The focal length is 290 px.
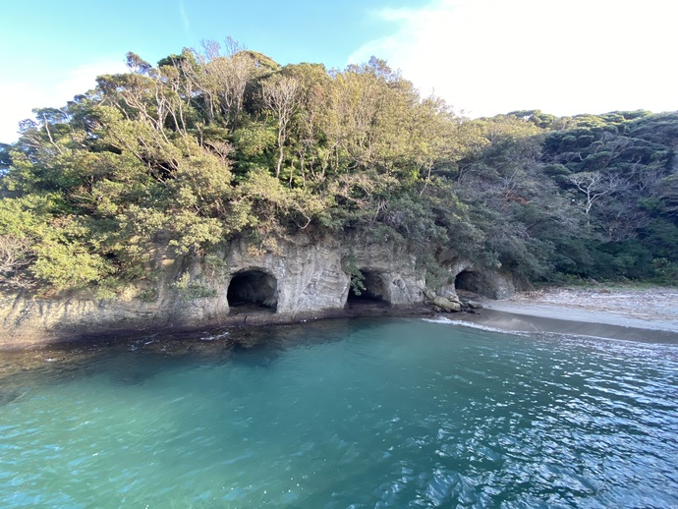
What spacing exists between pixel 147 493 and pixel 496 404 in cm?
775

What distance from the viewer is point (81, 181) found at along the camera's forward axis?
43.8ft

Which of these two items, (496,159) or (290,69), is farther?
(496,159)

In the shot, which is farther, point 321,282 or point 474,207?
point 474,207

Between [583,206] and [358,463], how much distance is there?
90.3 feet

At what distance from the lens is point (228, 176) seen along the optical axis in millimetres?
13359

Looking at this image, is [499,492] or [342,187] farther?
[342,187]

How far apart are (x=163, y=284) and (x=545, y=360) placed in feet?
54.3

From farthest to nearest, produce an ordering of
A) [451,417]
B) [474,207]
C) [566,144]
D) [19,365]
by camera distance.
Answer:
[566,144] → [474,207] → [19,365] → [451,417]

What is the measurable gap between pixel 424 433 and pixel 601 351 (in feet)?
32.0

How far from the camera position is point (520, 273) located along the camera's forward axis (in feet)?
70.7

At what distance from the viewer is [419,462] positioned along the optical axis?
217 inches

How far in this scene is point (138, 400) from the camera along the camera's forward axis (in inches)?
312

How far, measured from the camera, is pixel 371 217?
1658 centimetres

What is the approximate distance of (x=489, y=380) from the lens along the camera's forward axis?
8.84 metres

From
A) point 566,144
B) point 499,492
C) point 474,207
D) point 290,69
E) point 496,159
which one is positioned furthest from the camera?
point 566,144

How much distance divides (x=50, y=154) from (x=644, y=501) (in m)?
22.7

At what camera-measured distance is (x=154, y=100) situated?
52.3 feet

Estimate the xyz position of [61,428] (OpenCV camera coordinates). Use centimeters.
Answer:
(-635, 399, 661)

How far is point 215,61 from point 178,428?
17772 millimetres

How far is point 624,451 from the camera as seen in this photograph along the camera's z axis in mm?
5684

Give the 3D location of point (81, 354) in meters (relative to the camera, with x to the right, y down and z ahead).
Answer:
(-10.01, 3.87, 11.23)

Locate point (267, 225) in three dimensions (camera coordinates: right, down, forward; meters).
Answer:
(-3.57, -1.45, 14.49)
